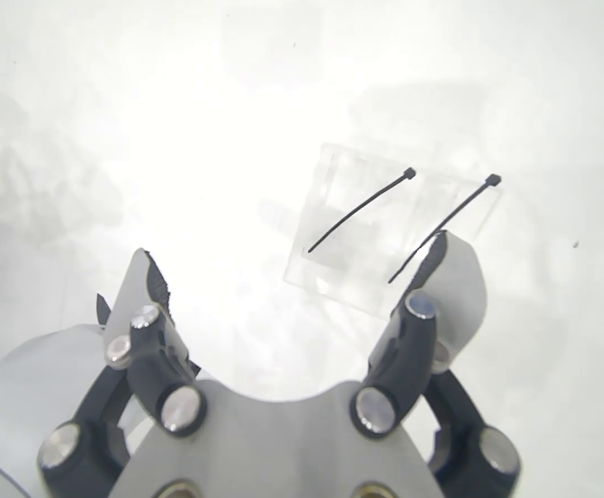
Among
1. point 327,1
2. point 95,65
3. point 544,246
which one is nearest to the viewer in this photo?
point 327,1

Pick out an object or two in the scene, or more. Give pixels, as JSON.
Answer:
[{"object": "clear square plate", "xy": [315, 270]}]

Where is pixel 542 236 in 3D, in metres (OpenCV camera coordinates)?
(0.148, -0.009, 0.163)

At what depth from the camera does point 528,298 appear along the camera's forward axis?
0.176 meters

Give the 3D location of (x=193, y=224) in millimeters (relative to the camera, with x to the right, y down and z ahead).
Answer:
(-96, -23, 220)

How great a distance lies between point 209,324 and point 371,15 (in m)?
0.274

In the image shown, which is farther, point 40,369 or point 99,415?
point 40,369

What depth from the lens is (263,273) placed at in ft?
0.714

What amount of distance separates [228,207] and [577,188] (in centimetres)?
22.4

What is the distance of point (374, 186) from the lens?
17.5cm

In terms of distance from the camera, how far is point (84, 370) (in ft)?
1.299

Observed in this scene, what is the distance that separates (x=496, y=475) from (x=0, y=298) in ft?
8.793

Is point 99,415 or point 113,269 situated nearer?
point 99,415

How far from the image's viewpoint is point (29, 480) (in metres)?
0.300

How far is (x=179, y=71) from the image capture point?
0.178m

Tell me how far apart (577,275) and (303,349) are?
0.638 feet

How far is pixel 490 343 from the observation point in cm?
19.0

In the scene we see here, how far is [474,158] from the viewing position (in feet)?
0.514
